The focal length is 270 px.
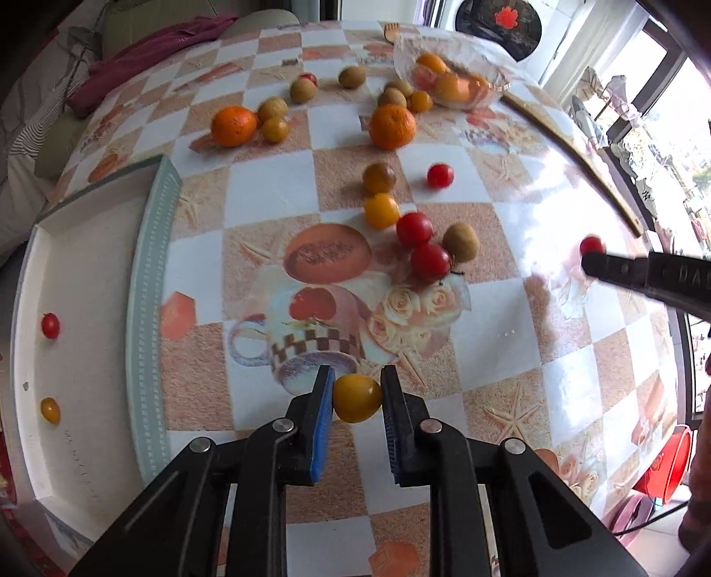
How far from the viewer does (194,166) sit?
17.8 centimetres

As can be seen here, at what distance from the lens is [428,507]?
0.406 ft

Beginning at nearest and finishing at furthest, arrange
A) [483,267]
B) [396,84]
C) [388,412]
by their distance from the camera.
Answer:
[388,412], [483,267], [396,84]

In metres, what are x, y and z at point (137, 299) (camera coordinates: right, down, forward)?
(-0.123, -0.002, 0.116)

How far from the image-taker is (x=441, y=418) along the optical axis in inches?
5.52

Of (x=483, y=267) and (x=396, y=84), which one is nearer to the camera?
(x=483, y=267)

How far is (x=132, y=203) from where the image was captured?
0.535 ft

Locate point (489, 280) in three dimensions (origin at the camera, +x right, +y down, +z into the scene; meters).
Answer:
(0.086, -0.015, 0.166)

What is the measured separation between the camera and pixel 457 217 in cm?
17.8

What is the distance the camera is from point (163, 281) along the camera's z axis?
0.493 feet

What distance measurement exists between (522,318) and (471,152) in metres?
0.149

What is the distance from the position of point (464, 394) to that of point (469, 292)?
63mm

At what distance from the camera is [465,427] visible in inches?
5.48

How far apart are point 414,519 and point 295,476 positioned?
0.109 metres

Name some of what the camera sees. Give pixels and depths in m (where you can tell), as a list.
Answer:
- white tray [89, 249]
- smooth yellow tomato [357, 398]: 0.109 m

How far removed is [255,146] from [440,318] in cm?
19.2

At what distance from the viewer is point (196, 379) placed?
136mm

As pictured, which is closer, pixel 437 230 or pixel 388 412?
pixel 388 412
